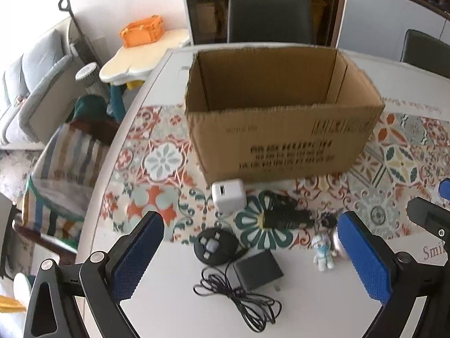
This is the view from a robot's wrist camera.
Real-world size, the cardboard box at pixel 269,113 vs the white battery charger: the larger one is the cardboard box.
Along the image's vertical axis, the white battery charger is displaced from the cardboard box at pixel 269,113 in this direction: down.
